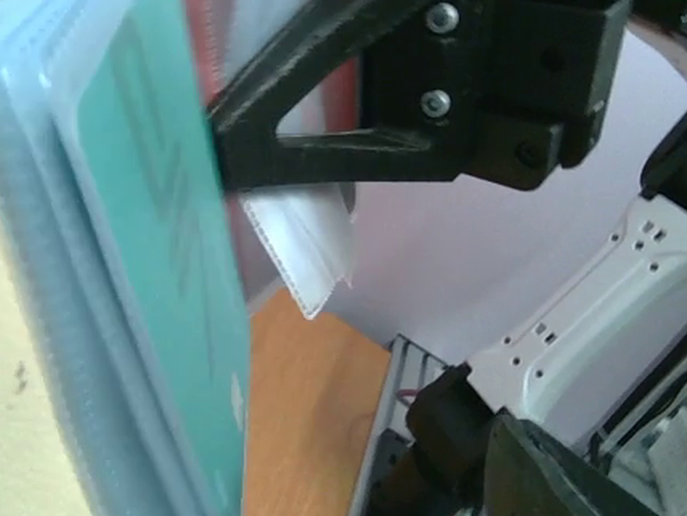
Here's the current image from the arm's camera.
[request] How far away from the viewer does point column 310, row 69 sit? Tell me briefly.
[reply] Point column 310, row 69 lies at roughly 12.3 cm from the camera.
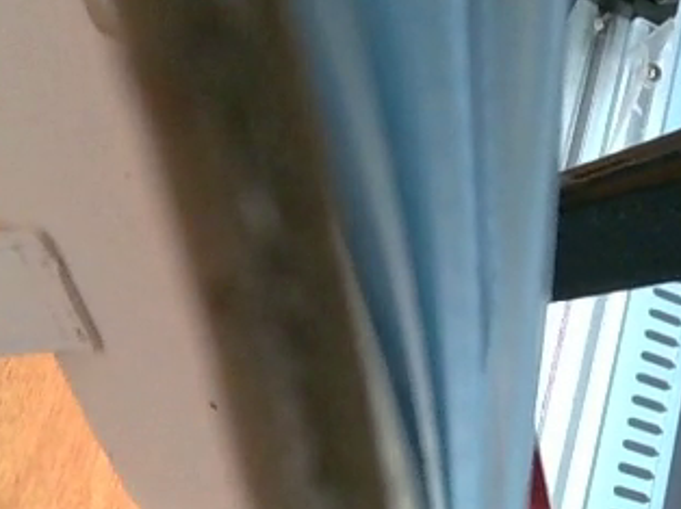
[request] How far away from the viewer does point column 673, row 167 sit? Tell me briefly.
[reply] Point column 673, row 167 lies at roughly 7.3 cm from the camera.
